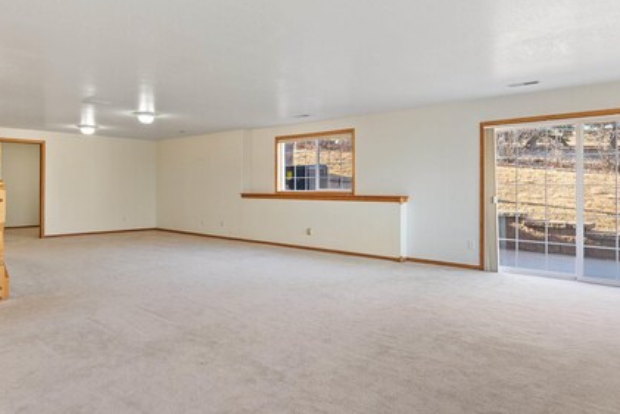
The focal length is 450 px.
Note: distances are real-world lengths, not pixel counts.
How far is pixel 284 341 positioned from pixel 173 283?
2.29 meters

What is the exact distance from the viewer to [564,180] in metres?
5.61

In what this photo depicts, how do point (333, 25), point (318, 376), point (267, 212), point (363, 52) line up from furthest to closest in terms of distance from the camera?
point (267, 212) → point (363, 52) → point (333, 25) → point (318, 376)

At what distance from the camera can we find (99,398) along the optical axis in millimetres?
2417

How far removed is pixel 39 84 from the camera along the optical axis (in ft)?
16.8

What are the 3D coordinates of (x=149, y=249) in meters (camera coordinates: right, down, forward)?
(-2.81, 0.74, 7.85)

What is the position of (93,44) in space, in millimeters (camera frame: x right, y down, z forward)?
(-1818, -1360, 3684)

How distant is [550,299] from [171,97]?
5.04m

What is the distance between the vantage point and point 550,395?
2553mm

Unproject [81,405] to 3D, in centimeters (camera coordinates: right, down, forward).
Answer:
(-117, 102, 233)

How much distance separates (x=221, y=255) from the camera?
729 centimetres

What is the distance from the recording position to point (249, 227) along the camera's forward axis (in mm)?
9158

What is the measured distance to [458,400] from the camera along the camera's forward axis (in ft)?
8.13

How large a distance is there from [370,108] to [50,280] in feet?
15.9

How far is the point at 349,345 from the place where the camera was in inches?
129

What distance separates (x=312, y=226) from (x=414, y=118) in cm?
258

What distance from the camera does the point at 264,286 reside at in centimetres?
508

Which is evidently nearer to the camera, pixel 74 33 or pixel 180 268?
pixel 74 33

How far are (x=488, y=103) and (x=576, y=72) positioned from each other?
139cm

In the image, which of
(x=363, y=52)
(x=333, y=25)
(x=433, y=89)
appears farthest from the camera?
(x=433, y=89)

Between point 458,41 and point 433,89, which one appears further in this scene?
point 433,89

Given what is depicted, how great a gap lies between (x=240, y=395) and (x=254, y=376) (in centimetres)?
25
